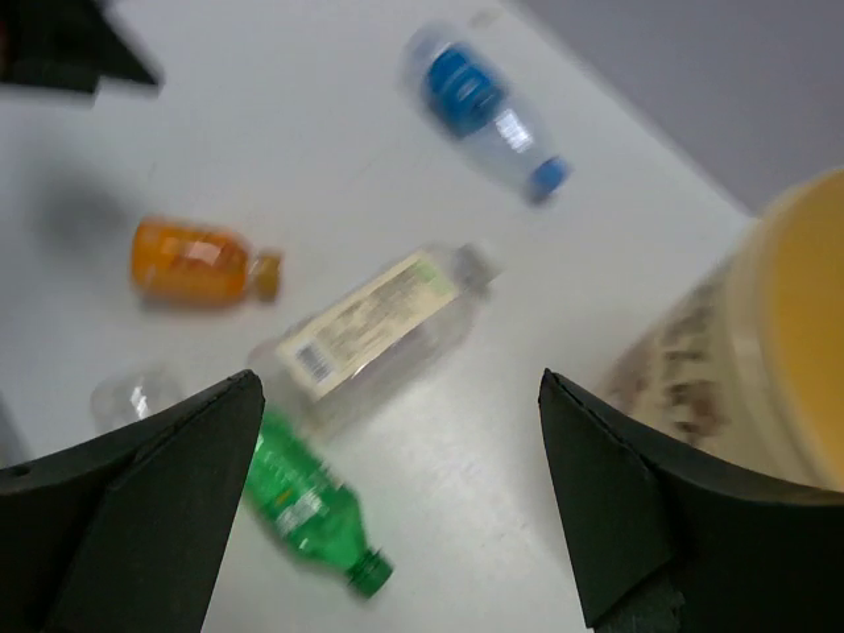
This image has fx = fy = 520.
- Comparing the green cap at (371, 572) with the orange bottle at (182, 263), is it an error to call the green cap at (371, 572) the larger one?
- Yes.
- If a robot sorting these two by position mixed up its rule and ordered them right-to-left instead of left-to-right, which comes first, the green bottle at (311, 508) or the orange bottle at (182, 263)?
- The green bottle.
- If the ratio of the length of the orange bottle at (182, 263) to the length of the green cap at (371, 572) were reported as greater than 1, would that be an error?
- No.
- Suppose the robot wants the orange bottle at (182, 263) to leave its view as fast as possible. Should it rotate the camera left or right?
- Right.
